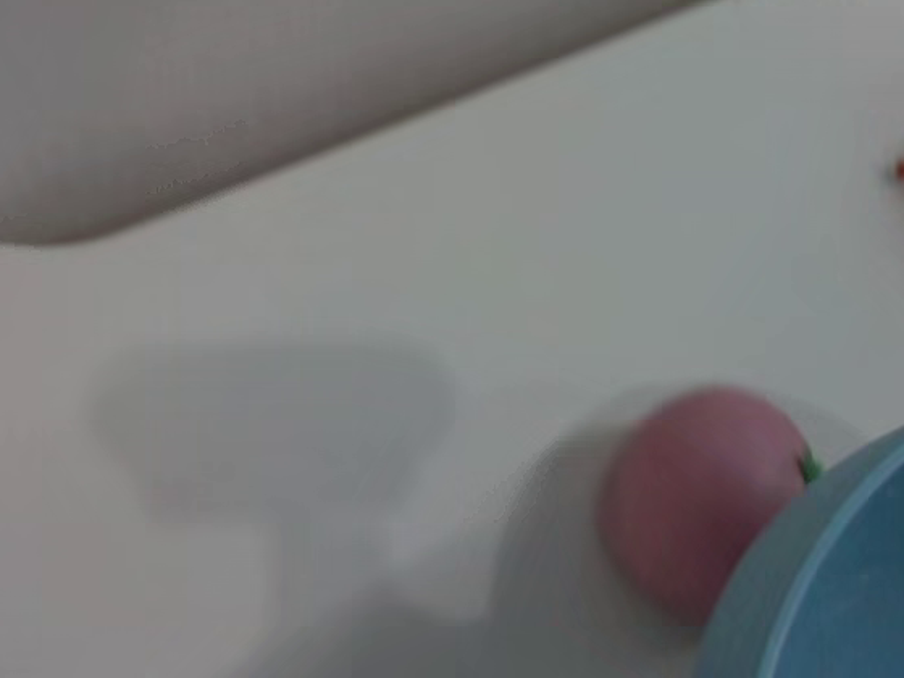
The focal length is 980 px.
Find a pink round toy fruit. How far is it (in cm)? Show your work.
Location: (707, 468)
Endpoints: (631, 575), (765, 399)
Span in pixels = √((765 − 631)² + (575 − 399)²) = 221 px
Physical span ≈ 6.0 cm
Distance = focal length × physical span / span in pixels = 980 × 6.0 / 221 = 26.6 cm
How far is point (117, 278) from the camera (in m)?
0.313
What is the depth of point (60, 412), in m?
0.290
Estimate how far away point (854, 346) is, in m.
0.329
